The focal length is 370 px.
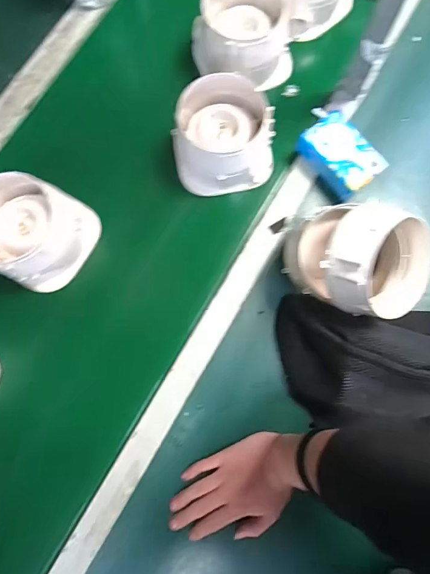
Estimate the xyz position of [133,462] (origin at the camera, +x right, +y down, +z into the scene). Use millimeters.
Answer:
(-103, 224, 489)

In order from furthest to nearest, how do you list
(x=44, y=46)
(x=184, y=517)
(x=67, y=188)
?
(x=44, y=46) → (x=67, y=188) → (x=184, y=517)

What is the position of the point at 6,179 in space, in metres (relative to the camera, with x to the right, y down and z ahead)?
(-0.252, -0.130, 0.450)

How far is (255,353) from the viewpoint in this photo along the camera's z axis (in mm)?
504

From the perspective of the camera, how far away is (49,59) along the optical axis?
579 mm

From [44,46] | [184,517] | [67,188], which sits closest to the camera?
[184,517]

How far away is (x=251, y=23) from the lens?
0.51 meters

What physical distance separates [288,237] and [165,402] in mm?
280

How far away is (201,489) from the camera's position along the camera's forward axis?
46.8 centimetres

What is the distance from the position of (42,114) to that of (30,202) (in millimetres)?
160

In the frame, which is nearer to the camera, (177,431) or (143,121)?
(177,431)

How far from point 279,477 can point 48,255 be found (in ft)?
1.27

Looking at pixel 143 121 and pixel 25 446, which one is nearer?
pixel 25 446

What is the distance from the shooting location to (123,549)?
480mm

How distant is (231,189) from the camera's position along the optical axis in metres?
0.53

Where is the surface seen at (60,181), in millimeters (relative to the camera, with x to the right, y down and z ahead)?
(-217, -150, 523)

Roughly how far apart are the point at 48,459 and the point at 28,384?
10.4cm

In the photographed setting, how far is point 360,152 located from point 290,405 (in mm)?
353

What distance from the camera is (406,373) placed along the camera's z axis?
410 mm

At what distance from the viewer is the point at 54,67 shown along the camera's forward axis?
58.0 centimetres

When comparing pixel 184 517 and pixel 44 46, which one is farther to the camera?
pixel 44 46

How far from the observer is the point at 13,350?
20.92 inches

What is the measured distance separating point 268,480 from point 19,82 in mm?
674
